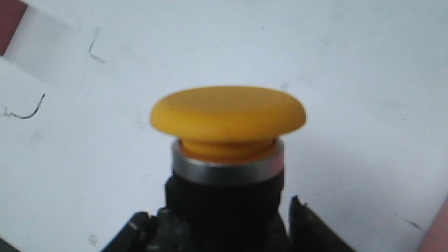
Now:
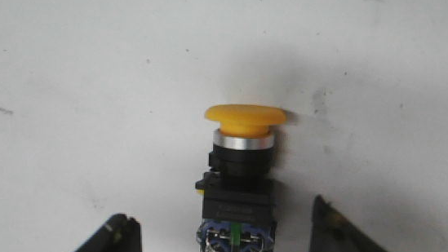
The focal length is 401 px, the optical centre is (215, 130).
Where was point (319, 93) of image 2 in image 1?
[283, 86]
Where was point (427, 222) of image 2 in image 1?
[328, 171]
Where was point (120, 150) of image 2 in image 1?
[162, 96]
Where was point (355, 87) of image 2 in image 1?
[304, 86]
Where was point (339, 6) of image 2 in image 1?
[304, 40]
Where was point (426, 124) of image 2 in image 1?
[338, 114]
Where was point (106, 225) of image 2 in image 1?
on the gripper
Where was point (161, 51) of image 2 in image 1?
[200, 44]
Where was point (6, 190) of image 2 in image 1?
[87, 107]
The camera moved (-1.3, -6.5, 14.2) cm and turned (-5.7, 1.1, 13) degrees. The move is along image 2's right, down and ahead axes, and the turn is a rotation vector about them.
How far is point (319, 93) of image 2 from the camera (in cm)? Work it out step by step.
Match in image 1: (283, 86)
Lens distortion: small
Corrected for the turn = (283, 86) rotated by (5.7, -1.1, -13) degrees = (260, 32)
Parallax in y = 32 - 93 = -61 px
Pixels from centre = 32 - 130 = -98 px
Depth = (focal length * move down - pixels from centre * move ahead) / parallax = (401 * (-6.5) - (-98) * 14.2) / (-61) = (-2606.5 - (-1391.6)) / (-61) = -1214.9 / (-61) = 19.9 cm
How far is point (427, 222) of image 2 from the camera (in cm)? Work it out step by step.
Match in image 1: (328, 171)
Lens distortion: small
Corrected for the turn = (328, 171) rotated by (5.7, -1.1, -13) degrees = (321, 106)
Parallax in y = 106 - 222 = -116 px
Pixels from centre = 106 - 130 = -24 px
Depth = (focal length * move down - pixels from centre * move ahead) / parallax = (401 * (-6.5) - (-24) * 14.2) / (-116) = (-2606.5 - (-340.8)) / (-116) = -2265.7 / (-116) = 19.5 cm
